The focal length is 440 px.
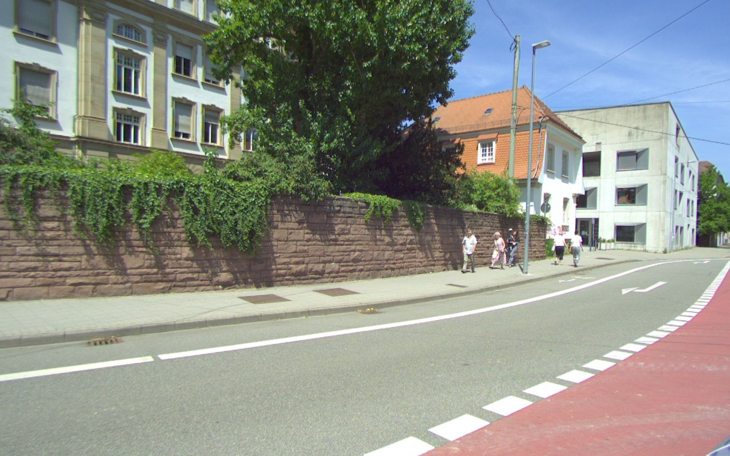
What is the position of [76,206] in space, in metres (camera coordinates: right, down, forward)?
(-5.74, -0.40, 8.80)

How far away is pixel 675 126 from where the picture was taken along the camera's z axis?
141 feet

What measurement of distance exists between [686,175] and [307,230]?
181ft

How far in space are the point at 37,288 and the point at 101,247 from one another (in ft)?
4.31

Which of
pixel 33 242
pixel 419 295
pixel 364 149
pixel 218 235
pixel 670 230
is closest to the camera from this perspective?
pixel 33 242

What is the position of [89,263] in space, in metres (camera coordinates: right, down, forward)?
(-5.60, 0.71, 9.01)

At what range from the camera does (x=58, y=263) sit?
8752 mm

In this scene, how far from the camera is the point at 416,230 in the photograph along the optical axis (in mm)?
15388

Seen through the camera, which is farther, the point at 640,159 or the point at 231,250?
the point at 640,159

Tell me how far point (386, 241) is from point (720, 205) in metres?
71.0

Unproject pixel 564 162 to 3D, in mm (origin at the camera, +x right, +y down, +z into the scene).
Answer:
(13698, -4352, 30607)

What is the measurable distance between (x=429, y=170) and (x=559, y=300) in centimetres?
920

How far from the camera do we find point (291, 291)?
10.6 meters

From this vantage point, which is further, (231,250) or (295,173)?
(295,173)

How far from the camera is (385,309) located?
31.5 feet

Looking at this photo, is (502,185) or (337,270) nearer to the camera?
(337,270)

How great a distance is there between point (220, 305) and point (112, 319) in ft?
6.31

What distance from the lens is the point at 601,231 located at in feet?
146

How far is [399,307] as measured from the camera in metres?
9.85

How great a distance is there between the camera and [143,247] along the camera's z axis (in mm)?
9525

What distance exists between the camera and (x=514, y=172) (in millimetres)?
24434

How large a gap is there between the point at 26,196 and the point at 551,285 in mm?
13792

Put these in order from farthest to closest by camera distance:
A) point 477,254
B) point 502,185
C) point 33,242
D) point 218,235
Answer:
point 502,185 > point 477,254 > point 218,235 > point 33,242
